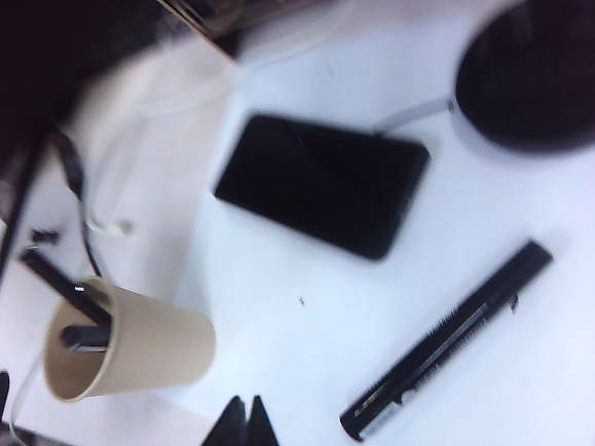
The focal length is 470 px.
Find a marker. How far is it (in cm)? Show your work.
Location: (447, 339)
Edges: (346, 432), (546, 251)
Size in pixels = sqrt((546 - 346)**2 + (432 - 251)**2) = 270 px
Real size ~ 13.8 cm
Depth = focal length * real size / size in pixels = 470 * 13.8 / 270 = 24.0 cm
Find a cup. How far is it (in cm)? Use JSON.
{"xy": [128, 350], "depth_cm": 27.8}
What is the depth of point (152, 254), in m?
0.425
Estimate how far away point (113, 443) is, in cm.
37.9
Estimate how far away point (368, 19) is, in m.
0.361
